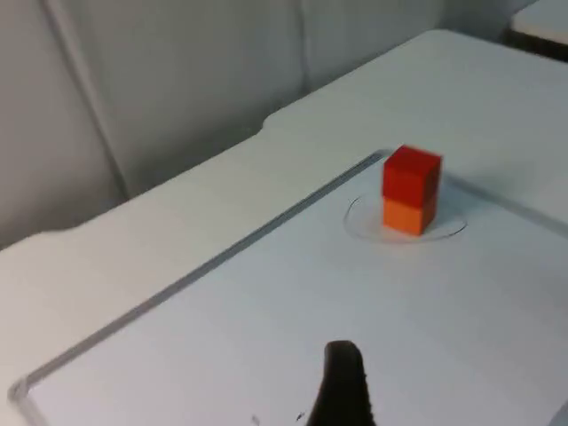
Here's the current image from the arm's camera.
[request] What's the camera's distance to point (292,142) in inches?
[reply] The depth of point (292,142) is 33.7 inches.
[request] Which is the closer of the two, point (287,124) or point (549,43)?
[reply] Comparing how far point (287,124) and point (549,43) are from the camera, the nearer is point (287,124).
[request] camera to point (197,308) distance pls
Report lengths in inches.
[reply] From the viewpoint of this photo, point (197,308) is 24.0 inches away.
